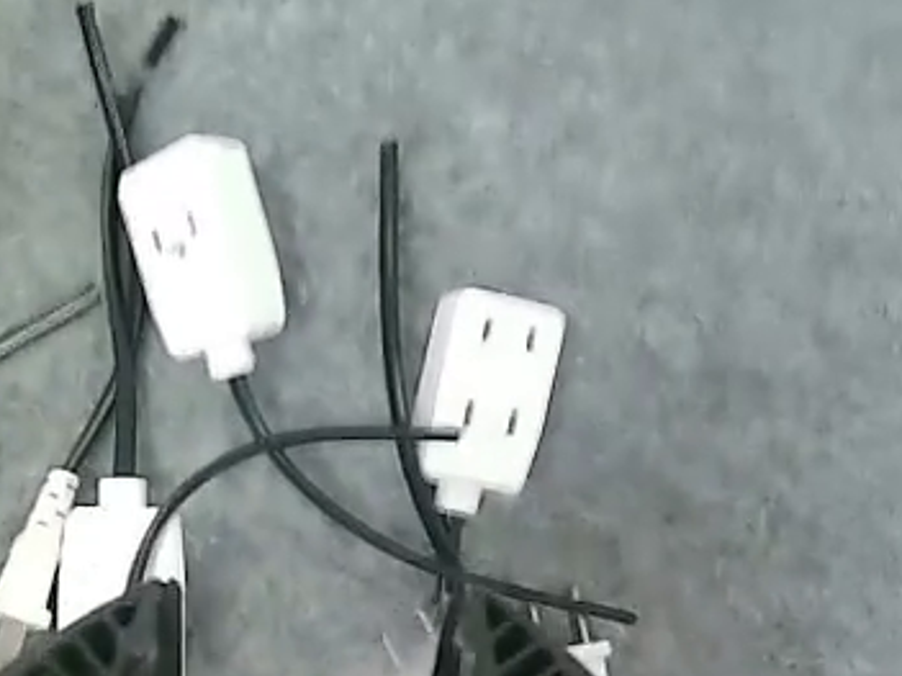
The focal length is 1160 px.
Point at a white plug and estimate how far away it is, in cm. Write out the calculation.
Location: (194, 212)
Edges: (174, 145), (240, 375)
Size in pixels = sqrt((240 - 174)^2 + (375 - 145)^2) = 239 px
Real size ≈ 5.8 cm
Distance = focal length * real size / size in pixels = 1160 * 5.8 / 239 = 28.2 cm
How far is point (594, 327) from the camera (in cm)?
32.5
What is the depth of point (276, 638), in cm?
29.3
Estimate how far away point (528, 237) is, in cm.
32.6
